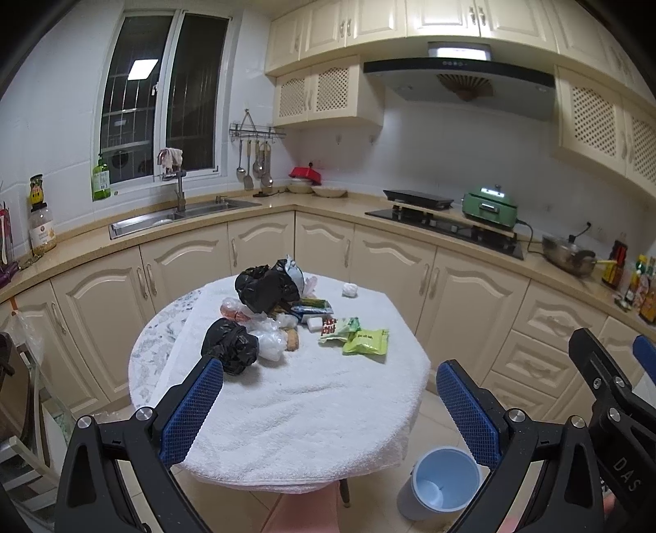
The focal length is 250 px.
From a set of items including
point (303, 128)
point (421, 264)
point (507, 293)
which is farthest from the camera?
point (303, 128)

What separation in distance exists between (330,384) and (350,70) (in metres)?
1.566

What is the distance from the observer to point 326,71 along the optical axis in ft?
3.829

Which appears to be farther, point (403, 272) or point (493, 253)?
point (403, 272)

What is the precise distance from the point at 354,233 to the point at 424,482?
3.806 ft

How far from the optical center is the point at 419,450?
91.9 cm

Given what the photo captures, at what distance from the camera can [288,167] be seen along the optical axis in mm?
1883

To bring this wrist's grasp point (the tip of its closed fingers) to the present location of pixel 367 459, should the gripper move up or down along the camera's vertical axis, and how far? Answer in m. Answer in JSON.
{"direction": "down", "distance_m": 0.176}

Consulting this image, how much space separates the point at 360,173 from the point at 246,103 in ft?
3.220

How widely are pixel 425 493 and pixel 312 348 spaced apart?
0.836 metres

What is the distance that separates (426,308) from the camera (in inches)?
42.47

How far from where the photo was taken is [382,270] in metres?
1.168

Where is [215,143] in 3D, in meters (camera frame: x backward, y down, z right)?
(-1.409, -0.980, -0.763)

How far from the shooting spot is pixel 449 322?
3.369 ft

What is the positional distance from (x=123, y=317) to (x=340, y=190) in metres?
1.491

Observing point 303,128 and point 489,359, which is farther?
point 303,128

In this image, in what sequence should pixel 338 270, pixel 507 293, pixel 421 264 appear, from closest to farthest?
pixel 507 293 < pixel 421 264 < pixel 338 270

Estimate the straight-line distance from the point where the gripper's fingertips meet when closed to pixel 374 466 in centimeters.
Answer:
24.7

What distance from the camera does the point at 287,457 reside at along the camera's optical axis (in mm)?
256

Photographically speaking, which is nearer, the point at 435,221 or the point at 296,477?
the point at 296,477

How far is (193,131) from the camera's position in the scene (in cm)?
130.6

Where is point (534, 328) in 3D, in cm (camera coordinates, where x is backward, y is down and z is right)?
(-76.1, 15.7, 80.8)

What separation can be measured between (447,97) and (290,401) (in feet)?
5.145

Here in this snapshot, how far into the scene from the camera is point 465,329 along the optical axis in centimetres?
97.9

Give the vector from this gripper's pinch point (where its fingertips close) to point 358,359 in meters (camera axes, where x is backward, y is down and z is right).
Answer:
(-0.312, 0.091, 0.052)

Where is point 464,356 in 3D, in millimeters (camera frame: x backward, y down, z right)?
(-1019, 311, 616)

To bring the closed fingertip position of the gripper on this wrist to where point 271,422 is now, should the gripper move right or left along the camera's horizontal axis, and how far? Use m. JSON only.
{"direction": "left", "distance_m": 0.076}
